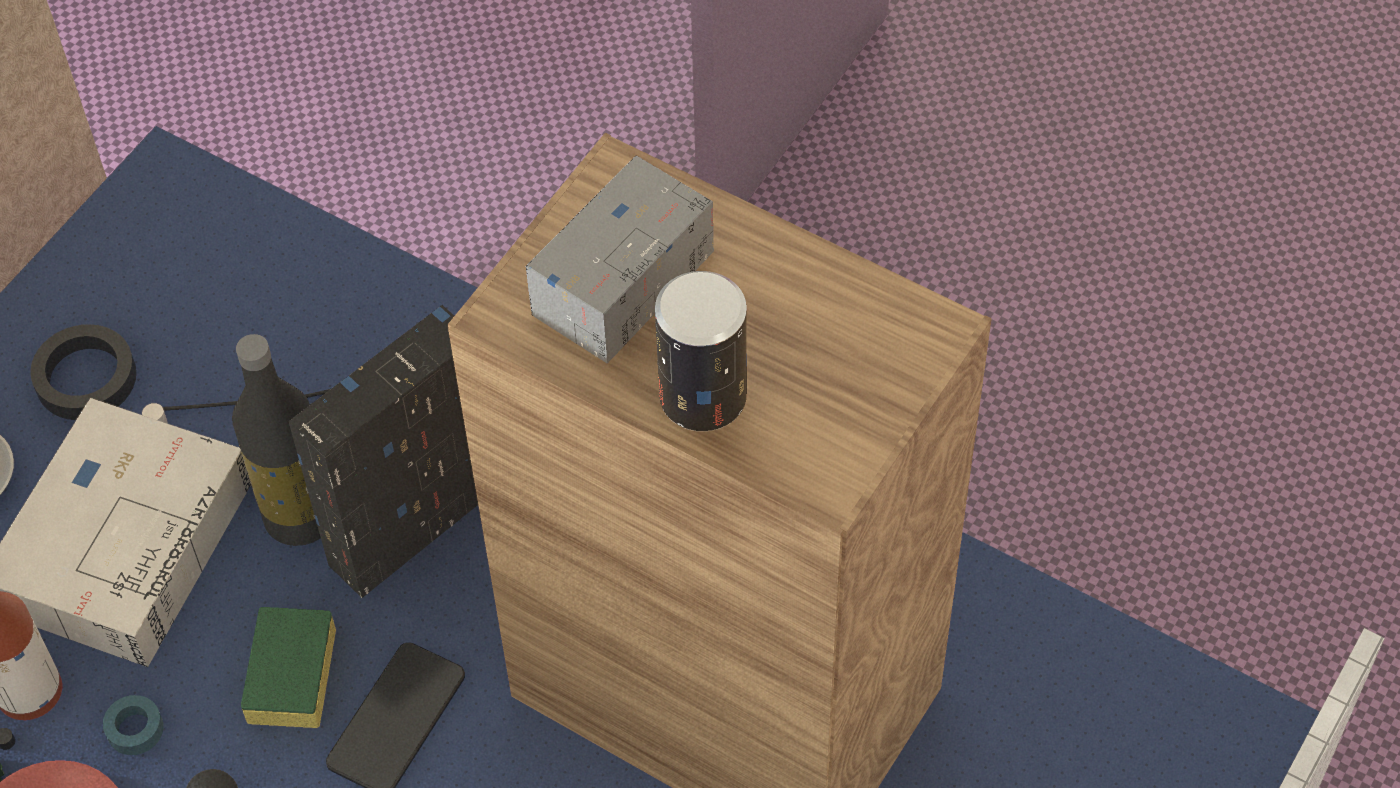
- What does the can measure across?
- roughly 0.06 meters
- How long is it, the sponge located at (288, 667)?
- roughly 0.12 meters
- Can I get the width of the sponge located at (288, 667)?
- roughly 0.08 meters
